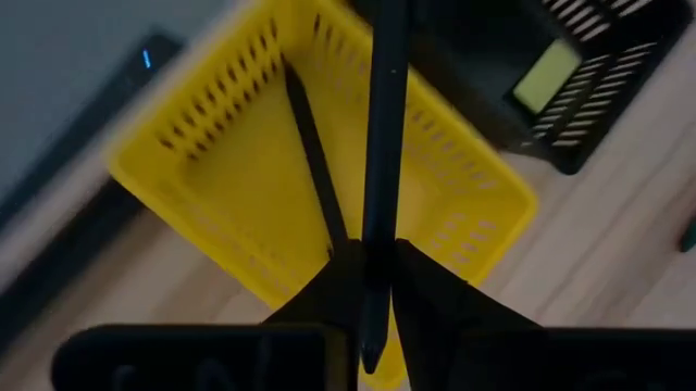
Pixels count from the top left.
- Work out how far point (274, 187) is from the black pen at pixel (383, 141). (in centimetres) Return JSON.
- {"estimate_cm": 10.9}
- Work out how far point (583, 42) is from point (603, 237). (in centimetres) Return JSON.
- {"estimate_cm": 12.3}
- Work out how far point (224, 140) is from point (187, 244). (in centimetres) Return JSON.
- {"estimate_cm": 6.0}
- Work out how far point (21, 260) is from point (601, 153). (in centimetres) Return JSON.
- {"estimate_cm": 32.7}
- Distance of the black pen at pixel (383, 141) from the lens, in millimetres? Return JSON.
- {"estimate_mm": 94}
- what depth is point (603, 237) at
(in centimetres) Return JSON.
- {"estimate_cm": 22.7}
